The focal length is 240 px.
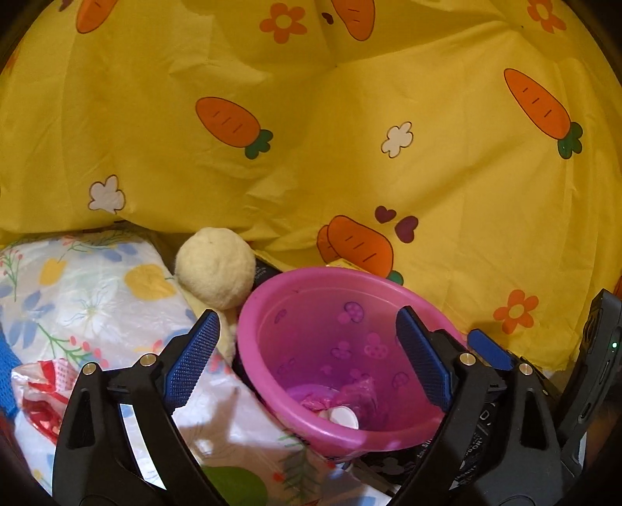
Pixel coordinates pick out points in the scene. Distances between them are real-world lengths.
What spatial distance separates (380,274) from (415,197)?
6.35 inches

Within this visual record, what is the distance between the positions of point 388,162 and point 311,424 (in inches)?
14.49

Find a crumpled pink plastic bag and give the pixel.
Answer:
[360,391]

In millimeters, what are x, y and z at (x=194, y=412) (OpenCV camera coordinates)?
(-102, 147, 157)

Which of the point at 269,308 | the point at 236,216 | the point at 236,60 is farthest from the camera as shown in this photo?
the point at 236,216

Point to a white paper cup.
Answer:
(343, 417)

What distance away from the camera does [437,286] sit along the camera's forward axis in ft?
1.199

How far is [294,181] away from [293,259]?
0.568ft

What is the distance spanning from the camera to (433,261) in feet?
1.200

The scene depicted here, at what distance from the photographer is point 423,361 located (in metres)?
0.077

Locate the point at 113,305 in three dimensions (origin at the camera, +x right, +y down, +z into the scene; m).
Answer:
(-0.236, 0.069, 0.209)

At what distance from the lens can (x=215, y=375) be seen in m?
0.199

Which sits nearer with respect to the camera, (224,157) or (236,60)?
(236,60)

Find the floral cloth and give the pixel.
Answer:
[89, 296]

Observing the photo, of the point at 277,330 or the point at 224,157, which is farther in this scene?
the point at 224,157

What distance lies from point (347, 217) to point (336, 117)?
0.203m

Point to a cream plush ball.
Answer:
[216,267]

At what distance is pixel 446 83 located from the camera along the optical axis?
0.864 feet

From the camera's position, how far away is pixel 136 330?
203mm

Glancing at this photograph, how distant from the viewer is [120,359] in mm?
166

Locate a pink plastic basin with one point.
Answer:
[272,308]

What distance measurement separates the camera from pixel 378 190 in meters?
0.370
